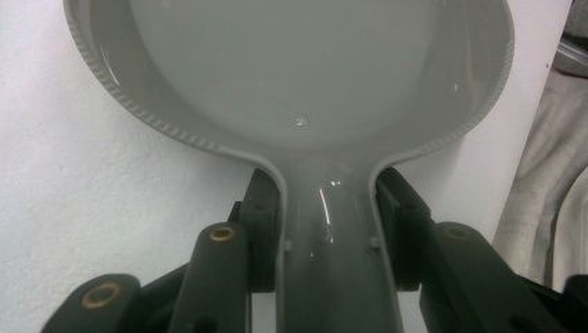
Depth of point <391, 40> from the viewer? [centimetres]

Point <391, 40> sits about 14.1 centimetres away.

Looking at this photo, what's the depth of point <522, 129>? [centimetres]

It's about 15.1 centimetres away.

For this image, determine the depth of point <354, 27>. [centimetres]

I'd estimate 14.1 centimetres.

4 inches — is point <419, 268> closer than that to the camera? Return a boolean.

True

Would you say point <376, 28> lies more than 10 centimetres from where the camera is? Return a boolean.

True

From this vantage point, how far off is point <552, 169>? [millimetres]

260 millimetres or so.

